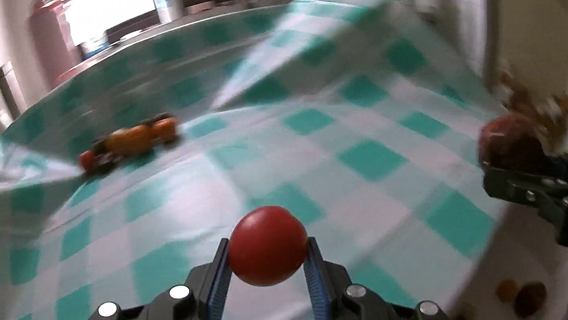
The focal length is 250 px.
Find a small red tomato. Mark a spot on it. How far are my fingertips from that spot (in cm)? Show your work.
Where the fingertips would meet: at (268, 249), depth ≈ 13.1 cm
Small red tomato: at (266, 247), depth ≈ 10.0 cm
Forward = object depth - fingertip depth = 10.0 - 13.1 = -3.1 cm
Right of the fingertips ≈ 0.0 cm
Down from the fingertips ≈ -0.9 cm
Distance = sqrt(forward^2 + right^2 + down^2) = sqrt((-3.1)^2 + 0.0^2 + (-0.9)^2) = 3.2 cm
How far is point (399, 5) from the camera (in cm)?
30.9
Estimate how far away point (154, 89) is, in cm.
39.9
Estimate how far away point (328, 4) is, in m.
0.405
